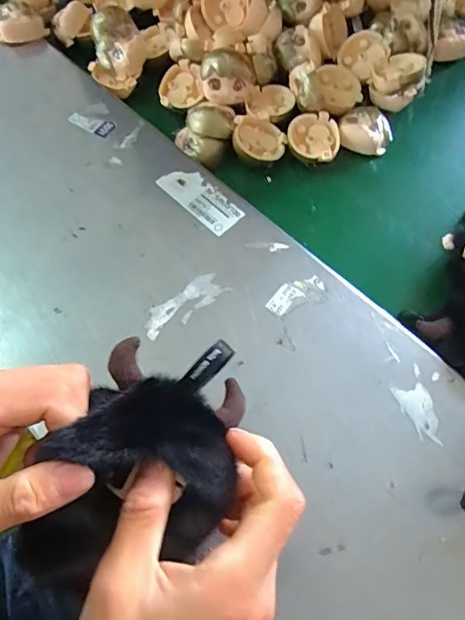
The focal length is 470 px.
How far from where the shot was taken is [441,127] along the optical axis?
0.455 m

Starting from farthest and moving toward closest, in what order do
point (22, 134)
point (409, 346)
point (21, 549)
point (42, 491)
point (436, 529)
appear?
point (22, 134), point (21, 549), point (409, 346), point (436, 529), point (42, 491)

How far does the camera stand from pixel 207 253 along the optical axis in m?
0.372

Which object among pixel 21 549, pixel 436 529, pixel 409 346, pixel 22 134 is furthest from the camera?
pixel 22 134

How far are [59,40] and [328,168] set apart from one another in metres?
0.319

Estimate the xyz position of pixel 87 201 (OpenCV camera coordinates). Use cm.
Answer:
(-12.3, -9.2, 39.6)

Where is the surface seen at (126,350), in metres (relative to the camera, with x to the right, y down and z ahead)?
(-0.053, 0.020, 0.233)

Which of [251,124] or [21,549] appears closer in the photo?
[21,549]

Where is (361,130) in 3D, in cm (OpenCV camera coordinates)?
(11.7, -16.3, 42.2)

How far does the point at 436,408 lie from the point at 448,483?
48 mm

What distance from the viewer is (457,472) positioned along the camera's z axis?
30.0cm

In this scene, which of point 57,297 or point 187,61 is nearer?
point 57,297

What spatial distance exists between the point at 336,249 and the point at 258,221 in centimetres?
7.8

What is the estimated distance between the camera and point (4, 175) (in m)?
0.413

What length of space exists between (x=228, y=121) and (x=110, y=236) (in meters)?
0.152

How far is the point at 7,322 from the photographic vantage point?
35.6 centimetres

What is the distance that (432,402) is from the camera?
31.9 cm

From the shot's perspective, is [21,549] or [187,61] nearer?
[21,549]

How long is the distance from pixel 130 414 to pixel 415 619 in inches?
8.11

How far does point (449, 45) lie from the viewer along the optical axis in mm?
465

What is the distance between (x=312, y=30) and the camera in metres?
0.455

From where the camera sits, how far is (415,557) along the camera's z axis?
0.923 ft

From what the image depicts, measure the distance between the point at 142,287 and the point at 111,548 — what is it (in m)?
0.198
